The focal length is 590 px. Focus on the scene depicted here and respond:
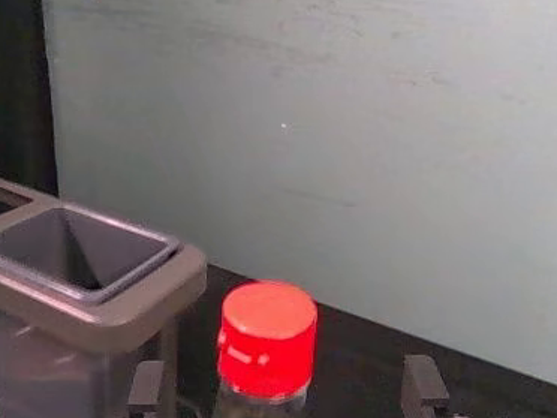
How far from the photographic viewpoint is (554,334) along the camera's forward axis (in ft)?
2.419

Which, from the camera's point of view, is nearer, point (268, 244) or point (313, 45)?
point (313, 45)

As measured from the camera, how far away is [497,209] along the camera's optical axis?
70.8 centimetres

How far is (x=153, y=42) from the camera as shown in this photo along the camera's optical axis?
82.3cm

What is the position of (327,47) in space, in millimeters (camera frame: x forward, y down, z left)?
(720, -200, -60)

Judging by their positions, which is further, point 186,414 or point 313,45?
point 313,45

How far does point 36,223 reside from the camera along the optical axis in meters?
0.236

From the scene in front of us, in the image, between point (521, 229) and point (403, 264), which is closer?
point (521, 229)

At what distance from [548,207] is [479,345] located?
210 millimetres

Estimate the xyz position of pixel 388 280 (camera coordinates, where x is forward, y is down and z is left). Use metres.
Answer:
(0.806, 0.094, -0.146)

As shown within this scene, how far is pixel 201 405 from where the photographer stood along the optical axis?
398 mm

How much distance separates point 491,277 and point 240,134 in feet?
1.224

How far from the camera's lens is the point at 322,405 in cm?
39.2

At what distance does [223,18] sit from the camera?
30.02 inches

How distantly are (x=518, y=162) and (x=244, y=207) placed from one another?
0.373 metres

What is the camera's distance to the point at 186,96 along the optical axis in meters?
0.833

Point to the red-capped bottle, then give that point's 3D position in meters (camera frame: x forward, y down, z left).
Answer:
(268,340), at (0.167, 0.036, 0.003)

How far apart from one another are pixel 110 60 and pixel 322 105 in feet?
1.133
